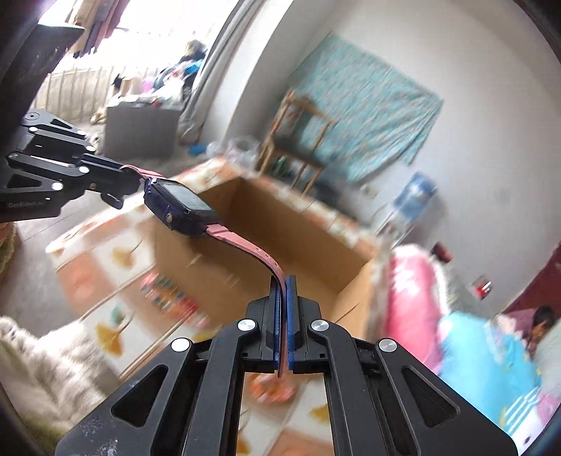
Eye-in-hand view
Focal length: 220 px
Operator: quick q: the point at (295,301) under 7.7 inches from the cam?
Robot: yes
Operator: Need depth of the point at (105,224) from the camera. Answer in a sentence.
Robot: The photo places the point at (105,224) at a depth of 10.5 inches.
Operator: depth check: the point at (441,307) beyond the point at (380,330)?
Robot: yes
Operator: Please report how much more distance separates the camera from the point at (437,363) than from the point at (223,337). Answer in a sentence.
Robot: The range offset of the point at (437,363) beyond the point at (223,337) is 8.4 inches.
